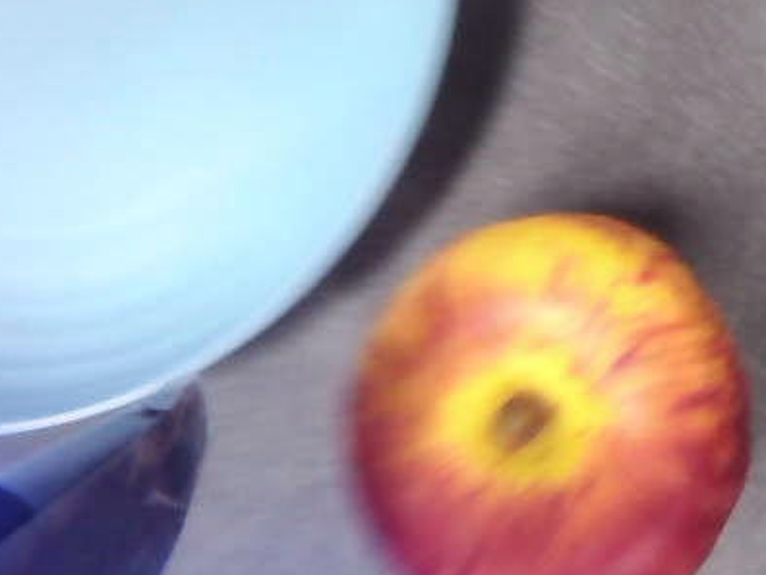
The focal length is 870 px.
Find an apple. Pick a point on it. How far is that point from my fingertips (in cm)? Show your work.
Where the fingertips would meet: pixel (511, 405), depth ≈ 13.4 cm
Apple: pixel (550, 442), depth ≈ 13.6 cm
Ahead = object depth − fingertip depth = 13.6 − 13.4 = 0.2 cm
Right of the fingertips ≈ 0.6 cm
Down from the fingertips ≈ 0.6 cm
Total distance = √(ahead² + right² + down²) = √(0.2² + 0.6² + 0.6²) = 0.9 cm
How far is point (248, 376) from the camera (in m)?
0.199
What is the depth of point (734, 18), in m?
0.197
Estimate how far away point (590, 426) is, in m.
0.133
